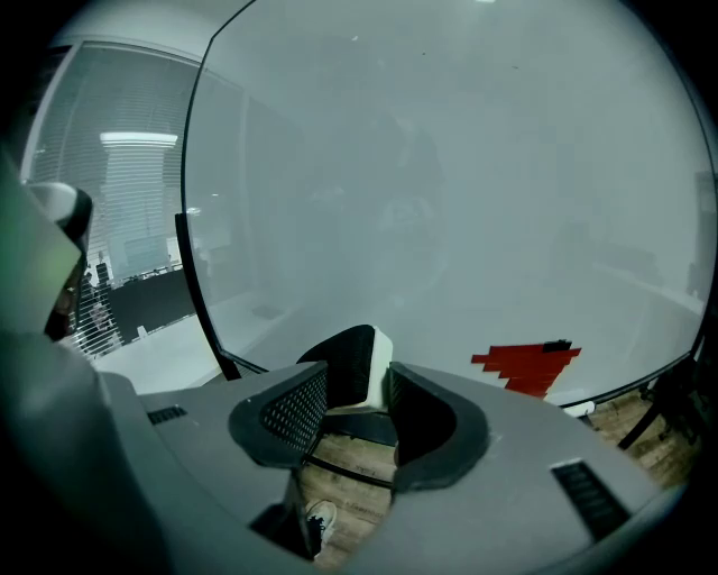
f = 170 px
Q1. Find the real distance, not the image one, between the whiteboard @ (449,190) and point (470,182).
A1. Around 16 mm.

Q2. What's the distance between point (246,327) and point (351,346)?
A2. Just about 205 mm.

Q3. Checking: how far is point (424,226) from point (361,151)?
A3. Around 73 mm, point to point.

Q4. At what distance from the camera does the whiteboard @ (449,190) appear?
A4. It's roughly 97 mm from the lens.

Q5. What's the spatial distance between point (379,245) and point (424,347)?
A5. My estimate is 94 mm.

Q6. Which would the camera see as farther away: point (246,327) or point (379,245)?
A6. Point (246,327).

